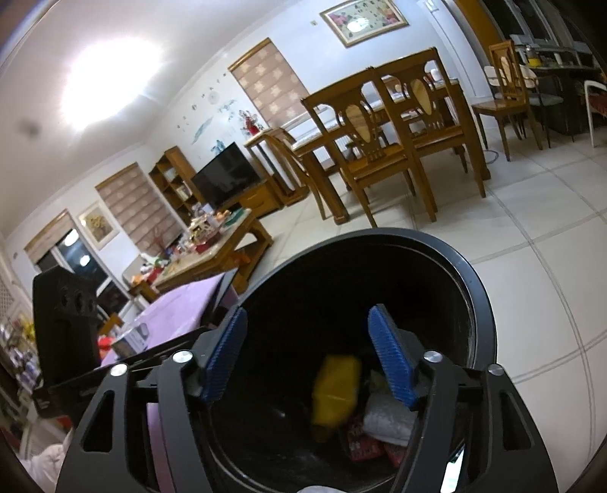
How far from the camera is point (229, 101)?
304.1 centimetres

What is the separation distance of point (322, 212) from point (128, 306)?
3383mm

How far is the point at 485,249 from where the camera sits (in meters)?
0.977

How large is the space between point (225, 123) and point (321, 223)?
2584 mm

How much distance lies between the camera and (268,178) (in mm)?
3292

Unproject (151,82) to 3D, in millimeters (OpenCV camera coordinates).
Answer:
(-2187, -2472, 2117)

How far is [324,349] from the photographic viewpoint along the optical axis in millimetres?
322

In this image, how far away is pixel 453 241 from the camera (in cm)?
116.7

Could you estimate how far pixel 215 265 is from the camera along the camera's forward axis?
187.6cm

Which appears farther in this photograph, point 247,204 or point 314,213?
point 247,204

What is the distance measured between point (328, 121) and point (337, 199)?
1.693 metres

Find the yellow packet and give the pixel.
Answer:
(335, 390)

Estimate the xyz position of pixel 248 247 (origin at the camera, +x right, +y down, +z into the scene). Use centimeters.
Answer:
(-60.1, -7.9, 247.9)

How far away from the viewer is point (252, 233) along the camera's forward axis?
2451mm

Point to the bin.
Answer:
(470, 289)

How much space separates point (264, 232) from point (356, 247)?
232.4 centimetres

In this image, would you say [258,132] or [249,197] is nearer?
[258,132]

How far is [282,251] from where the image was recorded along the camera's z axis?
7.471 feet

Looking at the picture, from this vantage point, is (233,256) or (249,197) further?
(249,197)
